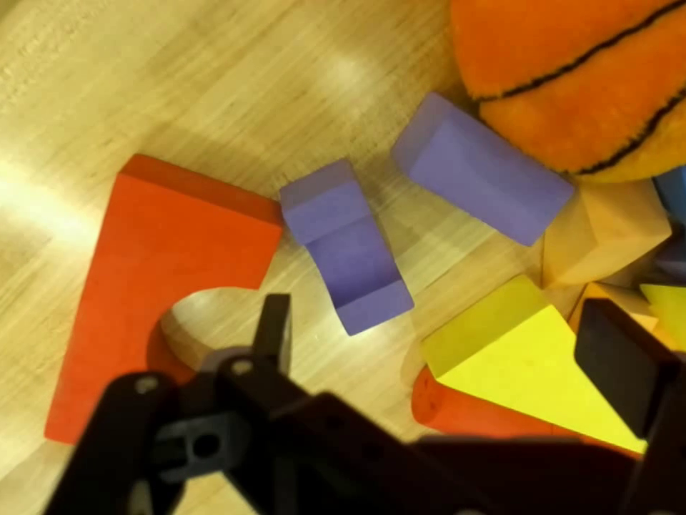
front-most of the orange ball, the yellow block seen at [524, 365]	the orange ball
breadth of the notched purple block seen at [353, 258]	1.4 inches
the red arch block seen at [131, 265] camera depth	9.3 inches
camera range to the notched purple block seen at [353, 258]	10.3 inches
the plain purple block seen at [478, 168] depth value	9.2 inches
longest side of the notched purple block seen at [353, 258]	3.2 inches
